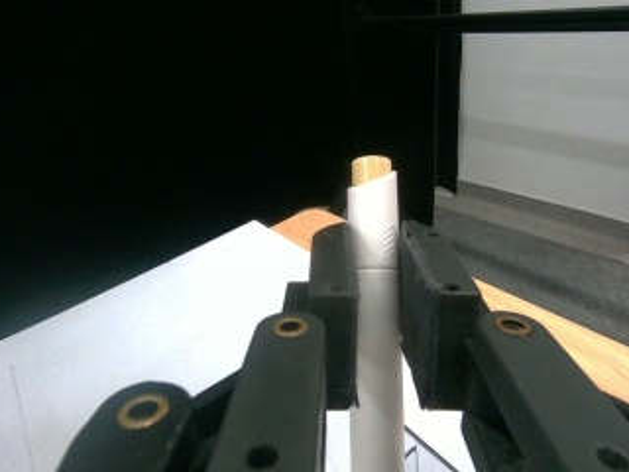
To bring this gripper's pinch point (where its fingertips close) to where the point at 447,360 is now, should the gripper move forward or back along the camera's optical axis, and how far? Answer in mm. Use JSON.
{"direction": "back", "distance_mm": 37}

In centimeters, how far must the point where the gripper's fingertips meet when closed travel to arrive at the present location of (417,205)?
133.6

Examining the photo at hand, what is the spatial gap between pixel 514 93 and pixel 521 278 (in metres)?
0.68

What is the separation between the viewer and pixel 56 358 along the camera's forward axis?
408mm

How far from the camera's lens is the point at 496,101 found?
159.1 cm

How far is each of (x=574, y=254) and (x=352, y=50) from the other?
1017mm

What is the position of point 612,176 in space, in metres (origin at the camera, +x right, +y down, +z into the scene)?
(1.003, -0.202, 1.377)

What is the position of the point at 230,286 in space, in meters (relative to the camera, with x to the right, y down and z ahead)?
(-0.088, 0.053, 0.461)

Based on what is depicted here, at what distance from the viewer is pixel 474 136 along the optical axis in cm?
173.4

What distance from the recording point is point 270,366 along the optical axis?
0.06m

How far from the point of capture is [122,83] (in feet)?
2.78

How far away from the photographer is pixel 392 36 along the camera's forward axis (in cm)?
117.1

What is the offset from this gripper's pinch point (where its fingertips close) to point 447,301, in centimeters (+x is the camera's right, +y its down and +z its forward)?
(0.8, 0.5, -3.9)

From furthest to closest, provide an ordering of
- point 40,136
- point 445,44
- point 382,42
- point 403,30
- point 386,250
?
point 445,44, point 382,42, point 403,30, point 40,136, point 386,250

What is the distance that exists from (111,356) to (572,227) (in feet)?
5.38

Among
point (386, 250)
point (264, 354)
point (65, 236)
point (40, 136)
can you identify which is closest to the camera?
point (264, 354)

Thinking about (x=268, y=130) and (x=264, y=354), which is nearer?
(x=264, y=354)

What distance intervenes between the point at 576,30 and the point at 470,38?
2.965 ft

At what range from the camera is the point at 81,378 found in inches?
15.01

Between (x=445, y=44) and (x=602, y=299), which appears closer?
(x=602, y=299)

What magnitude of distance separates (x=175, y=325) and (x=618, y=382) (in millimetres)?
381

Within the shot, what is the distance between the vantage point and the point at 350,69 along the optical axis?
126.3 centimetres

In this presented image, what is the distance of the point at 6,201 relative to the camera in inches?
30.61

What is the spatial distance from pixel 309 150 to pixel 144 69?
0.52 metres

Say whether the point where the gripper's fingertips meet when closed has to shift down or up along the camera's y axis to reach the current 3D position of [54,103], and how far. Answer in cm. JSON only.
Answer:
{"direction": "up", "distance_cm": 24.3}

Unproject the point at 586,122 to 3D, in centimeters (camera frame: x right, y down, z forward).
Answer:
(90.9, -37.8, 137.0)

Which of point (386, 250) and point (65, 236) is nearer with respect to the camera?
point (386, 250)
